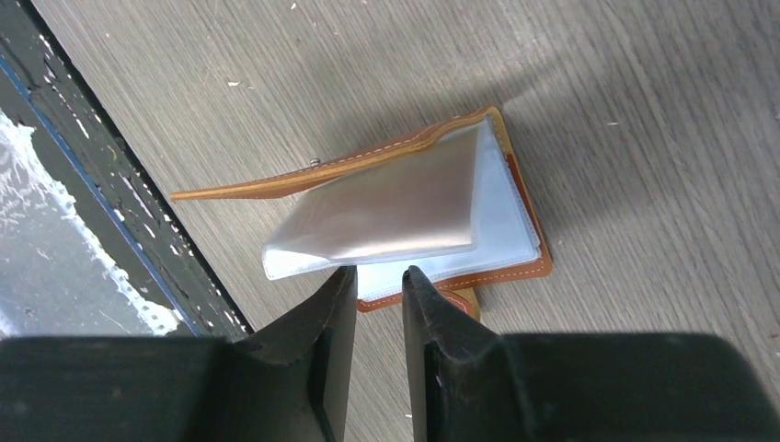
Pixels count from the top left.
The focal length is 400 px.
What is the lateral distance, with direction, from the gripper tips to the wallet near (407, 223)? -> Something like 1.1cm to the right.
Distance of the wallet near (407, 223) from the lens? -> 13.8cm or so.
